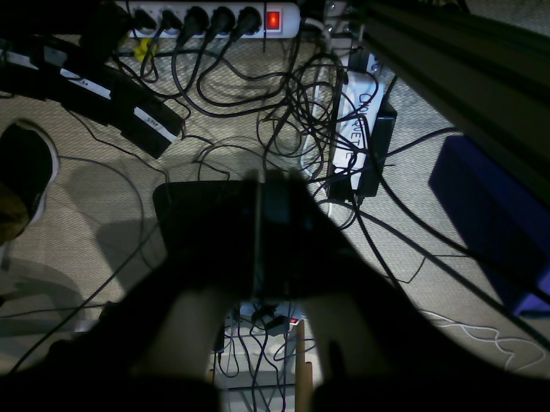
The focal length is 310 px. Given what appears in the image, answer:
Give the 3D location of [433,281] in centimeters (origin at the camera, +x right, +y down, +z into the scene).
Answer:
(48.0, 23.1, 94.1)

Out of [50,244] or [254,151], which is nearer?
[254,151]

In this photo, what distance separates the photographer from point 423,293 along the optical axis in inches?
38.09

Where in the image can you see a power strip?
[251,35]

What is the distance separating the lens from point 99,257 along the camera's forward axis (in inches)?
32.01

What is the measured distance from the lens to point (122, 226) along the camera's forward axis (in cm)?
75.5

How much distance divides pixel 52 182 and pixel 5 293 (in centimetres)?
44.3

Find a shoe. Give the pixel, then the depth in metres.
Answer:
[24, 162], 0.608 metres

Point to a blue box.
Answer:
(507, 229)

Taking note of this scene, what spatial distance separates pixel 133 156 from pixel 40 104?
18.6cm

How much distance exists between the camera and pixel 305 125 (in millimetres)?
597

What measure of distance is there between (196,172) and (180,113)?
130 mm

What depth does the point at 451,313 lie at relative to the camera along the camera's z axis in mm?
1009

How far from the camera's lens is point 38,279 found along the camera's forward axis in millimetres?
855

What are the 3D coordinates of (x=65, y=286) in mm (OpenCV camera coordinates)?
(-593, 230, 870)

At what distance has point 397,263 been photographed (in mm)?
904

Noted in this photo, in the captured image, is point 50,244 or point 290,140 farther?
point 50,244

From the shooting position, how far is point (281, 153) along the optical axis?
0.638m

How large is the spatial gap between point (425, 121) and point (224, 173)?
0.432 m
